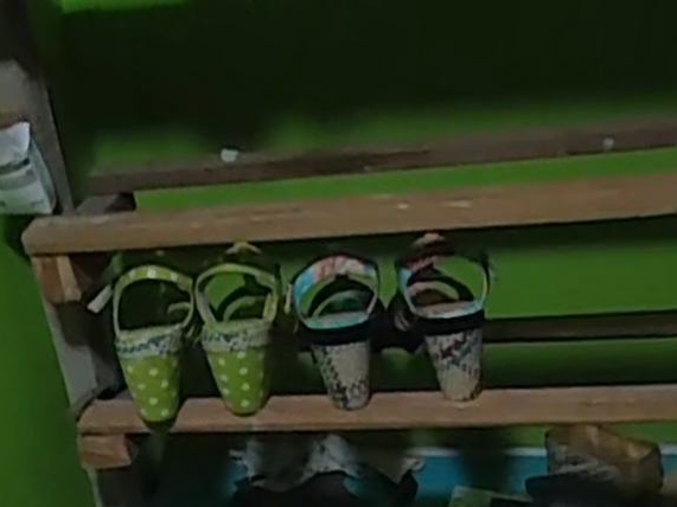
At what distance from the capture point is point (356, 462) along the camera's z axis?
4.012 feet

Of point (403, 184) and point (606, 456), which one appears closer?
point (403, 184)

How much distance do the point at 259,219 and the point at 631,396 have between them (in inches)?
14.33

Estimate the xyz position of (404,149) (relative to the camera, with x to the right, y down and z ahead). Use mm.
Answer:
(66, -103, 934)

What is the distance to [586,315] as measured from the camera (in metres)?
1.038

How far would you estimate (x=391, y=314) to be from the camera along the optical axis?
97.0 centimetres

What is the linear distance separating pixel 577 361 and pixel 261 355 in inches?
14.77

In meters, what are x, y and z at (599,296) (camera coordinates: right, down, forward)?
(0.286, 0.047, 1.042)

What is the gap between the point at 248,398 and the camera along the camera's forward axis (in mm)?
868

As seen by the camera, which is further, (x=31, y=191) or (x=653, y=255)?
(x=653, y=255)

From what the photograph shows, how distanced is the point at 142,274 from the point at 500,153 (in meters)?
0.363

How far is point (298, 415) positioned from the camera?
2.884ft

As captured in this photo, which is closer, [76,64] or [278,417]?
[278,417]

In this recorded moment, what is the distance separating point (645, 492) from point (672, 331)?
22.1cm

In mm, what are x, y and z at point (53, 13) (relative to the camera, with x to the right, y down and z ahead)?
(-343, -289, 1118)

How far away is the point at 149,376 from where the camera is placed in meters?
0.854

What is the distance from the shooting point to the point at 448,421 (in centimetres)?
86.1

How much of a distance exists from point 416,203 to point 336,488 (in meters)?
0.515

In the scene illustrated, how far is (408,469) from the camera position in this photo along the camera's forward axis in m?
1.195

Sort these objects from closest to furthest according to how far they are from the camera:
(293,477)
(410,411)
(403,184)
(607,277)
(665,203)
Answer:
(665,203) → (410,411) → (403,184) → (607,277) → (293,477)

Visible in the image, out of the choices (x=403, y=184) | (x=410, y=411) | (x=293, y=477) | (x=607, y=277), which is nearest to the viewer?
(x=410, y=411)

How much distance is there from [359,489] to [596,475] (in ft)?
0.921

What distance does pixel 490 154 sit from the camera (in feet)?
3.051
